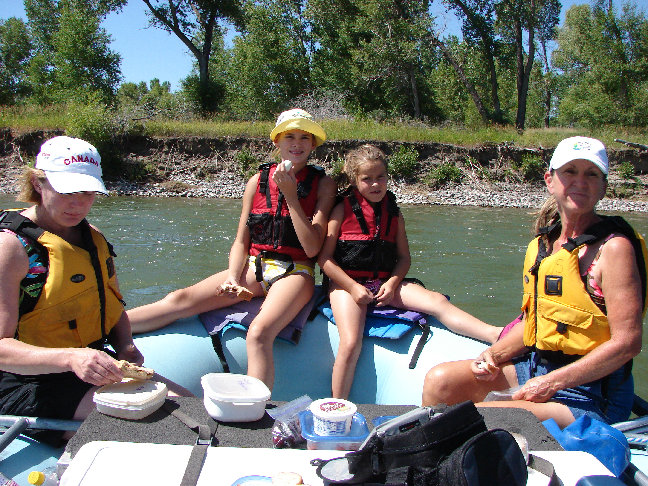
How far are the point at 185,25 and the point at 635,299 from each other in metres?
24.5

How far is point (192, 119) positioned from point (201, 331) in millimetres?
15605

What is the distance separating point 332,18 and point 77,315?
22138mm

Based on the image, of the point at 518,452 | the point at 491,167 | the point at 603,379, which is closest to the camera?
the point at 518,452

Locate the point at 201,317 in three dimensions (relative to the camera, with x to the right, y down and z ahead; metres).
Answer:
(-0.62, 0.37, 2.35)

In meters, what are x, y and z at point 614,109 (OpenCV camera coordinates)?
(13.58, -6.24, 21.89)

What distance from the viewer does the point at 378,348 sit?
2.16m

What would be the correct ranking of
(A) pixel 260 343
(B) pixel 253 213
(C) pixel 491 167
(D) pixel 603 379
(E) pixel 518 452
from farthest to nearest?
(C) pixel 491 167
(B) pixel 253 213
(A) pixel 260 343
(D) pixel 603 379
(E) pixel 518 452

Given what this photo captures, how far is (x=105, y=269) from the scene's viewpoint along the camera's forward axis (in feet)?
5.81

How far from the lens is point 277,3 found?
21.9m

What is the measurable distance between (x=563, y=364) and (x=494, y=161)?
44.4 ft

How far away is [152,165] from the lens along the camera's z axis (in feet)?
45.0

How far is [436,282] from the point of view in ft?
16.6

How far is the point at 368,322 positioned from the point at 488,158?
13189mm

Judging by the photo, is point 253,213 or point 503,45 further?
point 503,45

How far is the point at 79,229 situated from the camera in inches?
68.1

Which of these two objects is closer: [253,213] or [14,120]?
[253,213]

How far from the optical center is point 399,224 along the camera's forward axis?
2512mm

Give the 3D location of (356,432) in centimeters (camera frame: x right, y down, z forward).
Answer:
(9, 50, 124)

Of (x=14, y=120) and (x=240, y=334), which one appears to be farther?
(x=14, y=120)

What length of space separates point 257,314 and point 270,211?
55 centimetres

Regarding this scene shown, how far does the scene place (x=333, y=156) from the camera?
13.9 metres

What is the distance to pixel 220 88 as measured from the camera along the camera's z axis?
69.8 feet
